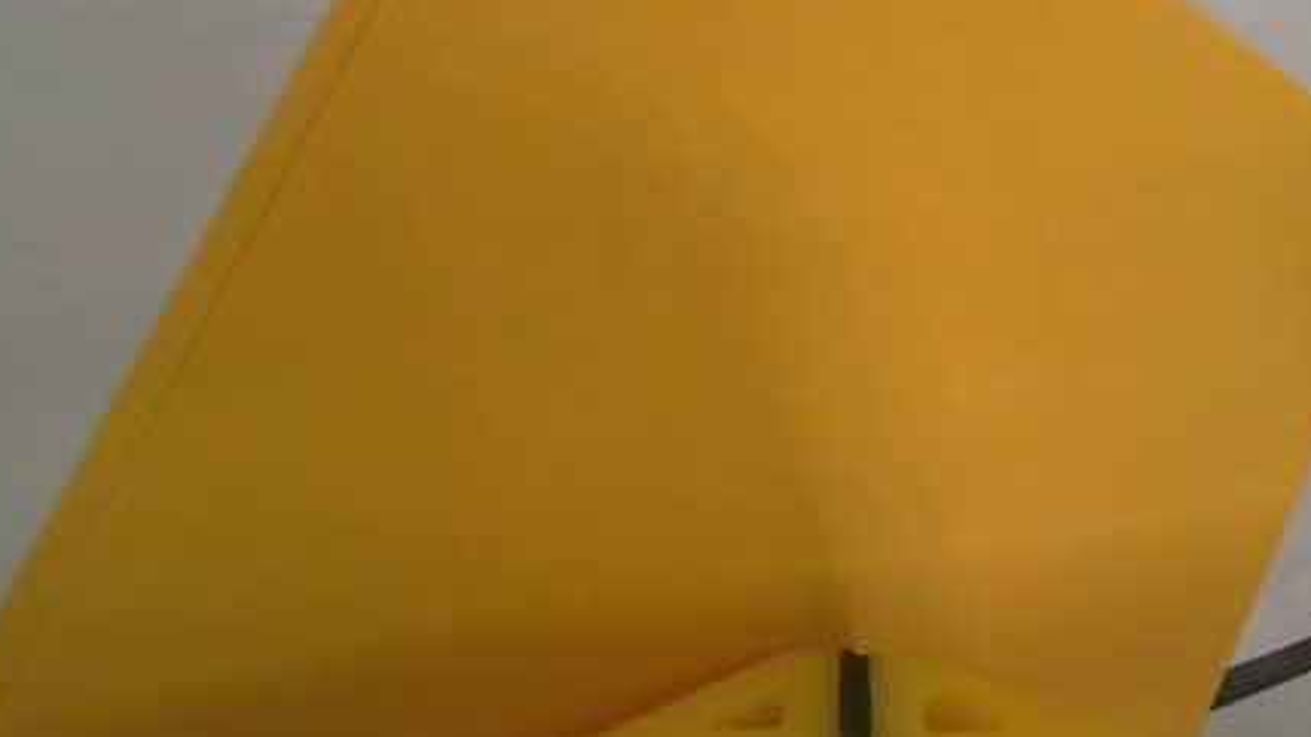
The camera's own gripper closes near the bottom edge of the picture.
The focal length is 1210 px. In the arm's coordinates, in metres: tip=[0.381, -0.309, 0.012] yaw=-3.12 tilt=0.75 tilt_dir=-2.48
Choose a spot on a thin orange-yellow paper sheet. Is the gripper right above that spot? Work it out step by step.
Thin orange-yellow paper sheet: at (744, 249)
Where the gripper would land: (831, 700)
Error right in the image ≈ -0.008 m
Error up in the image ≈ 0.035 m
Image right, in the arm's axes = (cos(yaw), sin(yaw)) = (cos(-3.12), sin(-3.12)) = (-1.000, -0.022)
Image up, in the arm's axes = (-sin(yaw), cos(yaw)) = (0.022, -1.000)
Move = error right × image right + error up × image up = -0.008 × (-1.000, -0.022) + 0.035 × (0.022, -1.000) = (0.009, -0.035) m
Target = tip + move = (0.381, -0.309) + (0.009, -0.035) = (0.390, -0.344) m
Length of the move = √(0.009² + (-0.035)²) = 0.036 m
Lined up (within 0.02 m)? 0.036 ≥ 0.02, so no
